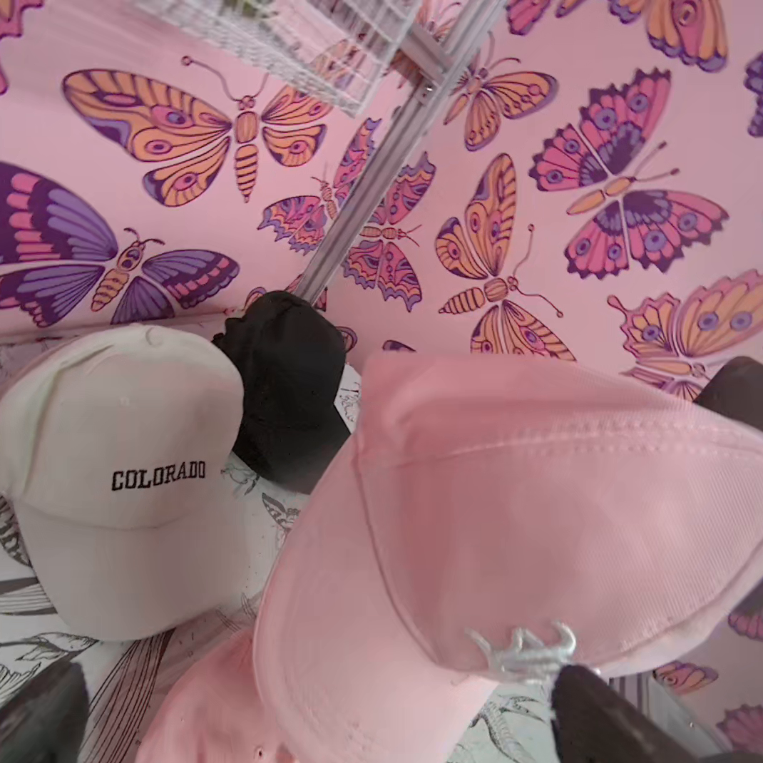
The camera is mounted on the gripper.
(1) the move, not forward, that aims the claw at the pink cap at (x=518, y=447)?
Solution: 66 millimeters to the right, 7 millimeters up.
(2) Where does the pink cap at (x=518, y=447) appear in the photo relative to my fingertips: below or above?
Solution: Above.
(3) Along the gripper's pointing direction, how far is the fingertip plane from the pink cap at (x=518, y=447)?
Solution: 77 millimeters.
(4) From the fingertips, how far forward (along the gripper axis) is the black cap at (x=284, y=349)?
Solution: 413 millimeters.
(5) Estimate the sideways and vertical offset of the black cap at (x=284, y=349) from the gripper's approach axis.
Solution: 38 millimeters to the left, 77 millimeters down.
